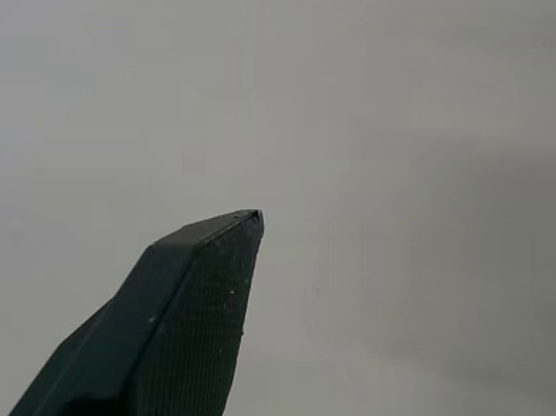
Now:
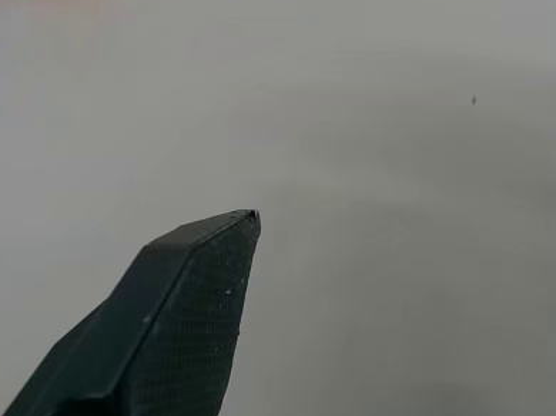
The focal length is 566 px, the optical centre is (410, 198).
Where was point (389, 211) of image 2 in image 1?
out of view
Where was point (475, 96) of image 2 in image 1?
out of view
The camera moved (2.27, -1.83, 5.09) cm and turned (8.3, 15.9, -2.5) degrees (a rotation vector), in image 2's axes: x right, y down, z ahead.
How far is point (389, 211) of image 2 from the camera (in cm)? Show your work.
Match in image 1: out of view, so can't triangulate
Estimated depth ≈ 14.1 cm
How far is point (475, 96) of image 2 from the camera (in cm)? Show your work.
Match in image 1: out of view, so can't triangulate
Estimated depth ≈ 18.1 cm
